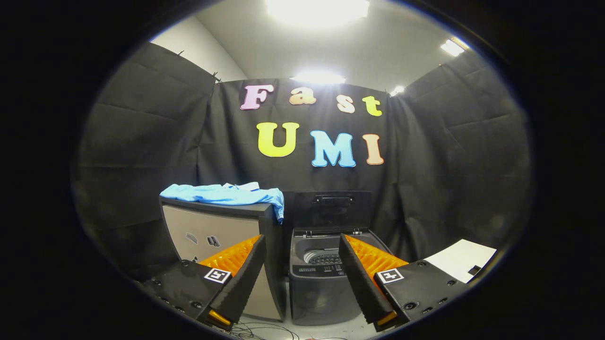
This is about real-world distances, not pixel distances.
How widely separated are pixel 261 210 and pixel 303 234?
38.5 centimetres

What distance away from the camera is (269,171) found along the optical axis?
1.03m

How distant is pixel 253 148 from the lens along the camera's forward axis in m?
1.03

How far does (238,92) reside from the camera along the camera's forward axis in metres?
1.04

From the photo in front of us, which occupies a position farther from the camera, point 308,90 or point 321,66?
point 321,66

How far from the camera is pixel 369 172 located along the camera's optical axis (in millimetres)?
1156

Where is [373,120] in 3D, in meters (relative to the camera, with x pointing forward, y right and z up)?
(1.225, 0.610, 0.555)

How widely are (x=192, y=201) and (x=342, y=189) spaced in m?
0.96

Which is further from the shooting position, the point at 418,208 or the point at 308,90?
the point at 308,90

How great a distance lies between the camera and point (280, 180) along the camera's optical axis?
3.377 ft

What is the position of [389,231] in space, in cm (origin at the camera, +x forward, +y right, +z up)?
(116.4, 77.4, -62.6)

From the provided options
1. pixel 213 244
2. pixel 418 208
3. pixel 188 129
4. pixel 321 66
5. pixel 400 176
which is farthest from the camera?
pixel 321 66

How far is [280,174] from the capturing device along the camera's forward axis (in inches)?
40.76

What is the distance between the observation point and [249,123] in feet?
3.43

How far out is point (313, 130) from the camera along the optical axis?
1125 millimetres

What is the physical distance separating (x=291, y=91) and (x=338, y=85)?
0.48 m

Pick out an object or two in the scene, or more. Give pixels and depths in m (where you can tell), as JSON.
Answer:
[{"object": "light blue garment", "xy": [227, 193], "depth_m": 0.424}, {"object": "lid", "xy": [332, 210], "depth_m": 0.649}, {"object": "cabinet", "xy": [212, 236], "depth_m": 0.327}, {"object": "round drum", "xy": [324, 257], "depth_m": 0.560}, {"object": "white sheet", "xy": [461, 259]}]

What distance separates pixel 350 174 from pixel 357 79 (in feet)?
7.35
